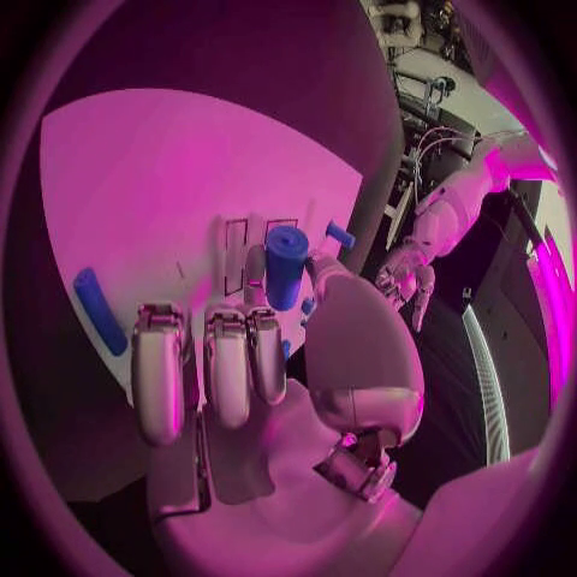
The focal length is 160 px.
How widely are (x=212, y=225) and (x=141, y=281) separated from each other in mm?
58

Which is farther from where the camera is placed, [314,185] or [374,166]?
[374,166]

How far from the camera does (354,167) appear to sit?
0.22 metres

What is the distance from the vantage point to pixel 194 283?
115 mm

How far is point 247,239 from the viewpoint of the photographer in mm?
133

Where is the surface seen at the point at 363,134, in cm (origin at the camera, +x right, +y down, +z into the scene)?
(13.1, -20.4, 20.1)

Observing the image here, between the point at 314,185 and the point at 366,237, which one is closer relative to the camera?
the point at 314,185

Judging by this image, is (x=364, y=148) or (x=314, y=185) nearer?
(x=314, y=185)

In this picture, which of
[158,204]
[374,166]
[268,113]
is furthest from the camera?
[374,166]

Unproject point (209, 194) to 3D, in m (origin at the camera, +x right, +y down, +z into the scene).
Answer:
(-0.049, -0.050, 0.094)

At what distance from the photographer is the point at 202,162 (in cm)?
8.0

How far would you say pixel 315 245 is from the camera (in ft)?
0.75

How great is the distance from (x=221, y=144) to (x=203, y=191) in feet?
0.09

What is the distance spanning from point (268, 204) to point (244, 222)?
0.03 meters

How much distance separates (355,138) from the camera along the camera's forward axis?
19.0cm

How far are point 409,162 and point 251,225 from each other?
154.8 centimetres

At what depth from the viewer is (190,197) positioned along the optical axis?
0.09 metres

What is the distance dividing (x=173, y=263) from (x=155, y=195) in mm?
39

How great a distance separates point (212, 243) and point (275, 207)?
6.5 cm

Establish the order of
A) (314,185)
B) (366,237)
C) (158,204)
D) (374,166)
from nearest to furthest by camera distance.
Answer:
(158,204), (314,185), (374,166), (366,237)

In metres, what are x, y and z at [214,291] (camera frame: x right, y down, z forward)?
(-0.061, 0.002, 0.134)

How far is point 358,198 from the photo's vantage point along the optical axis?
0.961 feet

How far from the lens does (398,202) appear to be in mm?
1252
